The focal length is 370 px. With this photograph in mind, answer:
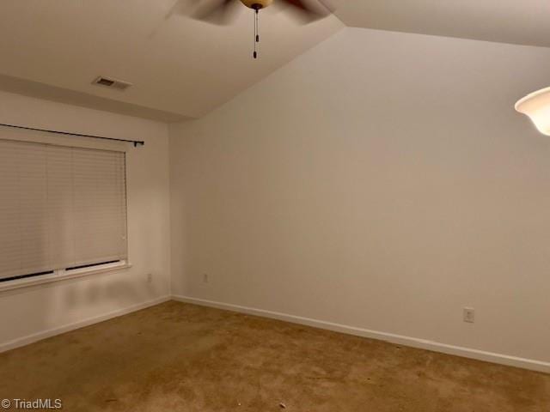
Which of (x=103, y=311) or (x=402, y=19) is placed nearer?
(x=402, y=19)

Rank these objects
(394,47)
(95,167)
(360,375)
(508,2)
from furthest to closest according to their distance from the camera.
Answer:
(95,167) > (394,47) > (360,375) > (508,2)

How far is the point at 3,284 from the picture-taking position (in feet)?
10.6

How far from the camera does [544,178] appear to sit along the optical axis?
2.82 metres

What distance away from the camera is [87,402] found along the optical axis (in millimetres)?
2430

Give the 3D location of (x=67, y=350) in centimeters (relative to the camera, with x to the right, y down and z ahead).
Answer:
(-180, 125, 324)

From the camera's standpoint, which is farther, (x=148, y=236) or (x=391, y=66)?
(x=148, y=236)

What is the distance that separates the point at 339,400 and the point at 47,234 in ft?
9.77

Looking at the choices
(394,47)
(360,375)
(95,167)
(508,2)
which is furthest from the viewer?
(95,167)

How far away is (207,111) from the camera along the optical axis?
14.5ft

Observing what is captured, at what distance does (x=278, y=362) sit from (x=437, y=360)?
1.30 m

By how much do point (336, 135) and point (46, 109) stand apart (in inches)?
108

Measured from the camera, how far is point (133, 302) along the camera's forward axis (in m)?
4.40

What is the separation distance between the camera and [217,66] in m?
3.54

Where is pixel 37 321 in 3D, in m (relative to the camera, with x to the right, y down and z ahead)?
(-2.20, 1.07, 3.46)

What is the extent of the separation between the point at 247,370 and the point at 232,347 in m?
0.47

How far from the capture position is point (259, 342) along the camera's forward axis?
135 inches

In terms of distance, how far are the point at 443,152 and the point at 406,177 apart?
1.20 feet

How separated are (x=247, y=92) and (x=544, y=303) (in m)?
3.38

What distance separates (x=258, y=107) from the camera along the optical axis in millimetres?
4117

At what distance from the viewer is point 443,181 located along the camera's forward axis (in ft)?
10.4

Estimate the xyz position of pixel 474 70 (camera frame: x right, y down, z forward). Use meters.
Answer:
(1.61, -1.09, 3.02)
